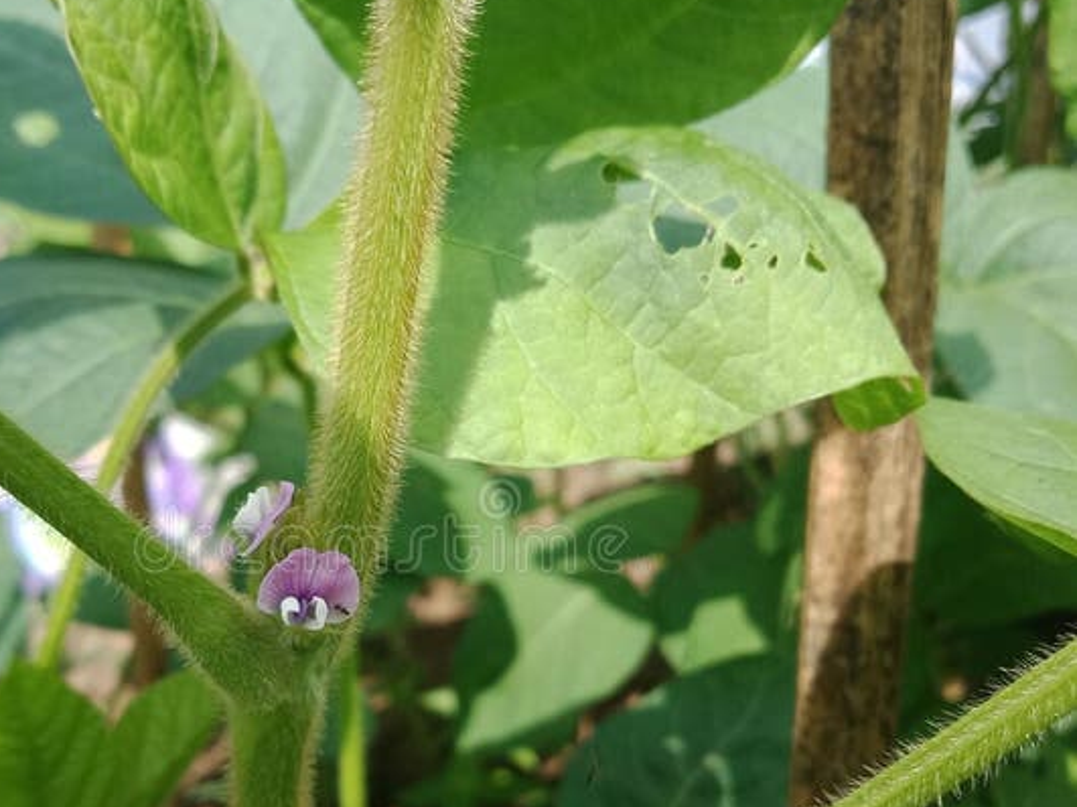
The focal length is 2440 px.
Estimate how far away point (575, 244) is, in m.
0.257
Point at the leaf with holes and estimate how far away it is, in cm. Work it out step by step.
Position in the image: (627, 299)
Edges: (293, 311), (877, 286)
Size in the image = √((877 - 293)² + (311 - 286)²) = 585 px
True size ≈ 6.1 cm
Distance = focal length × true size / size in the image = 2440 × 6.1 / 585 = 25.4 cm
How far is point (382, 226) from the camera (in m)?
0.237
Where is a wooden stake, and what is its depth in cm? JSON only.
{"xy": [873, 461], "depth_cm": 31.7}
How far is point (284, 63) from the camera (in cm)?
34.8
